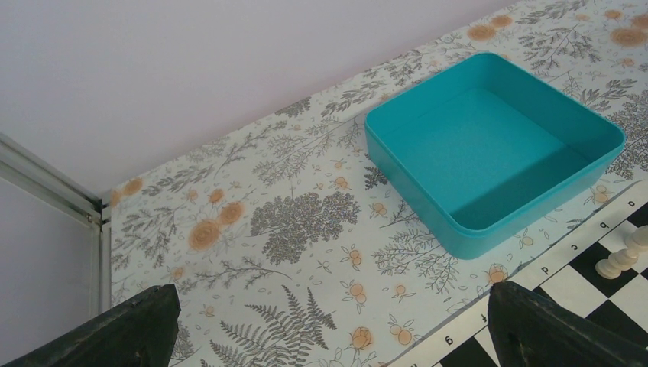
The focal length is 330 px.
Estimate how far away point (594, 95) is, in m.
0.40
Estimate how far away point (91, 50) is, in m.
0.36
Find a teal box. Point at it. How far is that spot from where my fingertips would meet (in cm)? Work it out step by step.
Where the fingertips would meet: at (331, 302), depth ≈ 9.5 cm
Teal box: at (489, 147), depth ≈ 38.3 cm
Ahead = object depth − fingertip depth = 38.3 − 9.5 = 28.8 cm
Right of the fingertips ≈ 18.9 cm
Down from the fingertips ≈ -7.6 cm
Straight-line distance = √(ahead² + right² + down²) = √(28.8² + 18.9² + (-7.6)²) = 35.3 cm
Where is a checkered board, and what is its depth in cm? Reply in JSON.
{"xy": [561, 277], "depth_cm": 29.3}
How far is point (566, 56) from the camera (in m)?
0.44
